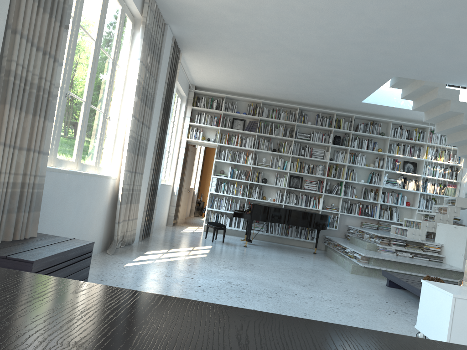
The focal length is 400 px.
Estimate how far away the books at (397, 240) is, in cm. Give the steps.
Edges: (389, 239), (405, 241)
Real size ≈ 28.4 cm
Apparent size = √((405 - 389)² + (241 - 239)²) = 16 px
Depth = focal length × real size / apparent size = 400 × 28.4 / 16 = 710.0 cm
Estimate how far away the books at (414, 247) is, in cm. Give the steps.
Edges: (405, 246), (423, 248)
Real size ≈ 30.9 cm
Apparent size = √((423 - 405)² + (248 - 246)²) = 18 px
Depth = focal length × real size / apparent size = 400 × 30.9 / 18 = 686.7 cm
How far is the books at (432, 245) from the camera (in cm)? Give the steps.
Edges: (423, 244), (442, 246)
Real size ≈ 32.5 cm
Apparent size = √((442 - 423)² + (246 - 244)²) = 19 px
Depth = focal length × real size / apparent size = 400 × 32.5 / 19 = 684.2 cm
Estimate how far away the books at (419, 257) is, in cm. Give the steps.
Edges: (412, 255), (429, 258)
Real size ≈ 30.6 cm
Apparent size = √((429 - 412)² + (258 - 255)²) = 17 px
Depth = focal length × real size / apparent size = 400 × 30.6 / 17 = 720.0 cm
